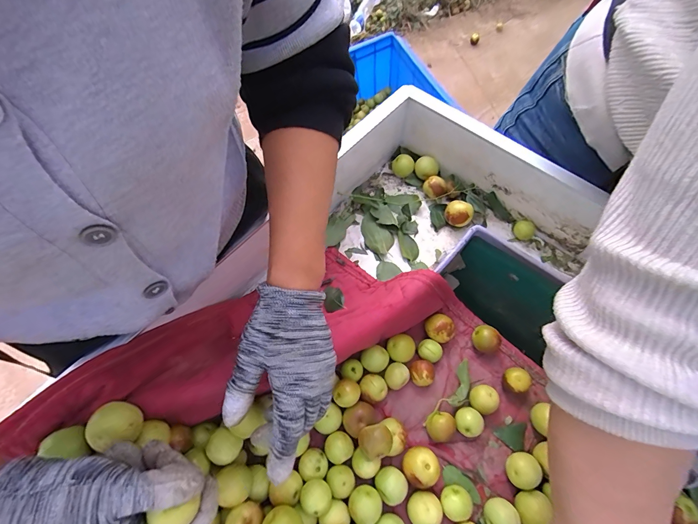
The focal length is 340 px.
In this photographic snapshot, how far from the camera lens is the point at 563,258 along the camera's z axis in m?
0.493

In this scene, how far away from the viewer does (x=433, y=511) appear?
331mm

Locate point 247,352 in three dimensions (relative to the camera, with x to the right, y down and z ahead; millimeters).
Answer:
(-79, 71, 265)

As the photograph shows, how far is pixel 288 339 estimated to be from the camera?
25.7 centimetres

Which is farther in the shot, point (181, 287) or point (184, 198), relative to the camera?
point (181, 287)

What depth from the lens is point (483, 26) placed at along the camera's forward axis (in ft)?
5.409

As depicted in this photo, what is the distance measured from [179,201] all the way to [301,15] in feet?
0.534

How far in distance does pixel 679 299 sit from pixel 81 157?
296 mm

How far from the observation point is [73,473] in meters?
0.206

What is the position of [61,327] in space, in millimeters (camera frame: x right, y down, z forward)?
(-201, 45, 237)

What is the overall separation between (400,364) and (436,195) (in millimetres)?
271

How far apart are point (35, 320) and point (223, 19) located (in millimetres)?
225

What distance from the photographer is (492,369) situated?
0.415 m

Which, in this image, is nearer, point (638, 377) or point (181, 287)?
point (638, 377)

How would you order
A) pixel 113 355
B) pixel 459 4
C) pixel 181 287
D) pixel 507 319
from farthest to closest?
pixel 459 4
pixel 507 319
pixel 113 355
pixel 181 287

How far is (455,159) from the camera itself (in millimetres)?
515

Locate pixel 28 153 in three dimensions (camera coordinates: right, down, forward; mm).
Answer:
(-132, -45, 139)

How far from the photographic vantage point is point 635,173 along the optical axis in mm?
205

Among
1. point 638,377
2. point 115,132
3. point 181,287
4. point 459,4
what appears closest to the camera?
point 115,132

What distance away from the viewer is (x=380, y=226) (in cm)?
50.7

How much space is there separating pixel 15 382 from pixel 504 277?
92.4 centimetres

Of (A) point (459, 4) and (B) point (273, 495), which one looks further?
(A) point (459, 4)

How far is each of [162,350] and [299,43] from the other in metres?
0.314
